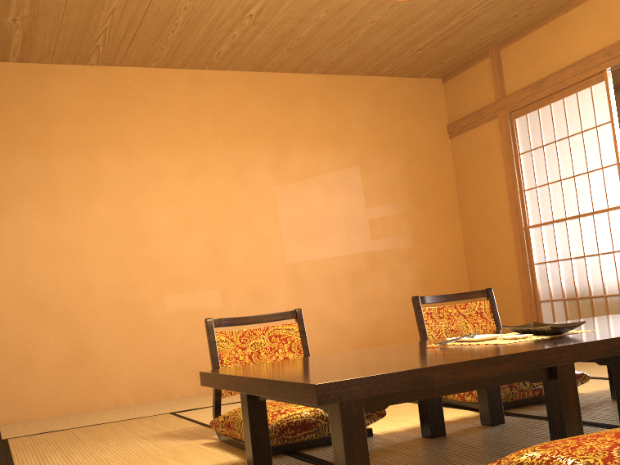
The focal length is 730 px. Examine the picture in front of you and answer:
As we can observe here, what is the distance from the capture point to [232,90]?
5.82 meters

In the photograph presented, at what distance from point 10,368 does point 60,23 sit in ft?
7.53

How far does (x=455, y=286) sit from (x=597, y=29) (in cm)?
242

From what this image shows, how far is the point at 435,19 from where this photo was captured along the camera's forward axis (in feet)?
17.2

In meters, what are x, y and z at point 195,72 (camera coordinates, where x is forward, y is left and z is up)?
(5.71, 0.89, 1.25)

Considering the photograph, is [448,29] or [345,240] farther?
[345,240]

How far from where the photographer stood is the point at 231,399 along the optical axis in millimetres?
4794

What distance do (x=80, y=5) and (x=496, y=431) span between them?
340cm

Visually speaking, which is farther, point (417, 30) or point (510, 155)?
point (510, 155)

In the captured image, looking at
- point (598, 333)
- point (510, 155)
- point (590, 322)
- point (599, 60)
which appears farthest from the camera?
point (510, 155)

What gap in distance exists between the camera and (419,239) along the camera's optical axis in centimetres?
633

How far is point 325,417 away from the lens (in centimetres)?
279

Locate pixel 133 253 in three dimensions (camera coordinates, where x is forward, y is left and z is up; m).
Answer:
(5.30, 1.29, -0.15)

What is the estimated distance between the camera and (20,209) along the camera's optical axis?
198 inches

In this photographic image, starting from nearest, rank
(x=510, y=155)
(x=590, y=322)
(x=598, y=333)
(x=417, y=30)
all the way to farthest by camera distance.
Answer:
(x=598, y=333)
(x=590, y=322)
(x=417, y=30)
(x=510, y=155)

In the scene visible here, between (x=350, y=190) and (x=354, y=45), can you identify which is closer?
(x=354, y=45)

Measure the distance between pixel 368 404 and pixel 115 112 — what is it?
161 inches

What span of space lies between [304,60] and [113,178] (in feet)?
5.79

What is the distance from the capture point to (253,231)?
18.7ft

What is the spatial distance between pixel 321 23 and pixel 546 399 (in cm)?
358

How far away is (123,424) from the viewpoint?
4135mm

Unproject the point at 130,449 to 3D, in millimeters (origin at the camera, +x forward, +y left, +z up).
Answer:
(3210, 804, -972)

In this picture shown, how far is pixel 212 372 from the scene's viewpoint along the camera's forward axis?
8.10 feet
